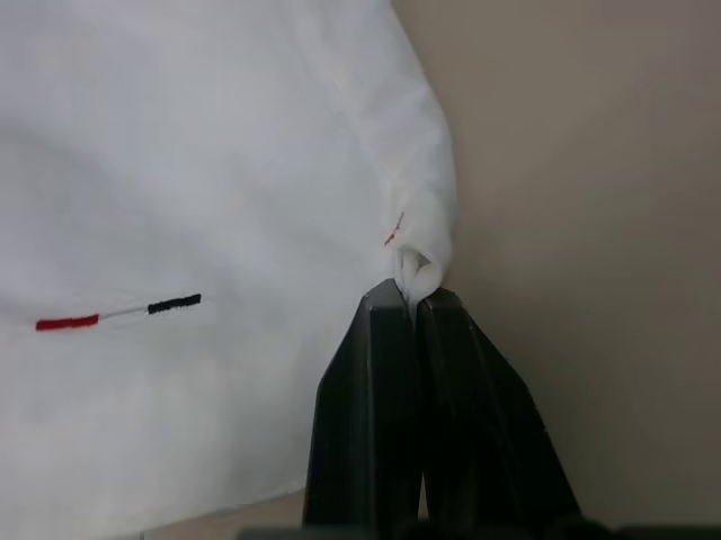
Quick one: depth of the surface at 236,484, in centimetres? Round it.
Roughly 9 centimetres from the viewpoint.

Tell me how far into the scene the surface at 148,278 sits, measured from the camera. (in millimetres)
It's about 110 millimetres away.

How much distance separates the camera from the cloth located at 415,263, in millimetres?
Approximately 86 millimetres.

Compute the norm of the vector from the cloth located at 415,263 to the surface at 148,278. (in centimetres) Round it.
They're about 7 centimetres apart.

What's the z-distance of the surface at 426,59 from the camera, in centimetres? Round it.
The surface at 426,59 sits about 11 centimetres away.

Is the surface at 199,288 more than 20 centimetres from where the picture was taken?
nope

